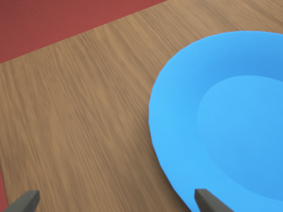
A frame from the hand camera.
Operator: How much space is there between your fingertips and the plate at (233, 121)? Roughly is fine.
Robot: 5in
